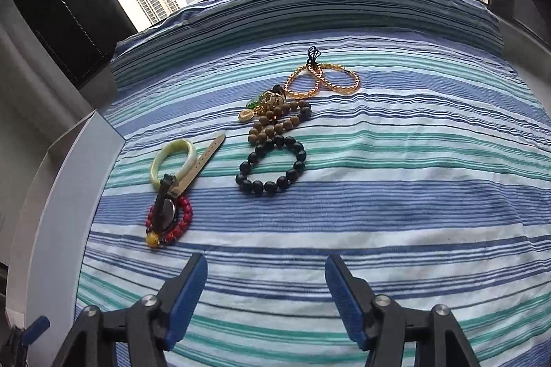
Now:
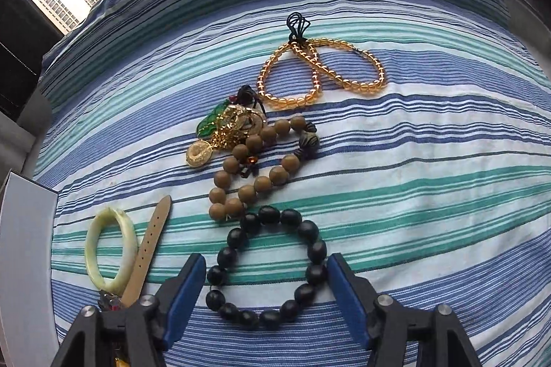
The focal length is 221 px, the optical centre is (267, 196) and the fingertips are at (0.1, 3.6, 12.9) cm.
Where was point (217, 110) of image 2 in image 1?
[260, 95]
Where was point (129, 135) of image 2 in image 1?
[198, 106]
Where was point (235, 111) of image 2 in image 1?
[269, 94]
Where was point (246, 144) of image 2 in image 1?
[273, 111]
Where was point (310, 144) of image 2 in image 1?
[305, 111]
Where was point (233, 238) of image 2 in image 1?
[258, 148]
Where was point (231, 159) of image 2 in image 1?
[264, 117]
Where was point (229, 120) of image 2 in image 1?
[265, 99]
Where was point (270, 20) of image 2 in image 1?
[300, 50]
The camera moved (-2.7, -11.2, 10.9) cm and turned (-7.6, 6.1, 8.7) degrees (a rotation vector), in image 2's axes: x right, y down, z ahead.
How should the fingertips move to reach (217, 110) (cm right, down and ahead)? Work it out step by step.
Same point in image 1: (260, 95)
Lens distortion: too large to triangulate
Depth by eye ≈ 17.2 cm
Right of the camera ≈ -4.2 cm
Down from the camera ≈ -7.2 cm
Offset = (right, down, depth) - fingertips = (-4.2, -7.2, 17.2) - (0.1, 3.6, 12.9) = (-4.3, -10.8, 4.3) cm
Is that point where the fingertips would close? no
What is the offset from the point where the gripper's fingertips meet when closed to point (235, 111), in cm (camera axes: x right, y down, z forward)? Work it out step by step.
Same point in image 1: (269, 94)
Lens distortion: too large to triangulate
Depth by eye ≈ 15.2 cm
Right of the camera ≈ -2.3 cm
Down from the camera ≈ -6.2 cm
Offset = (right, down, depth) - fingertips = (-2.3, -6.2, 15.2) - (0.1, 3.6, 12.9) = (-2.4, -9.8, 2.3) cm
Is that point where the fingertips would close? no
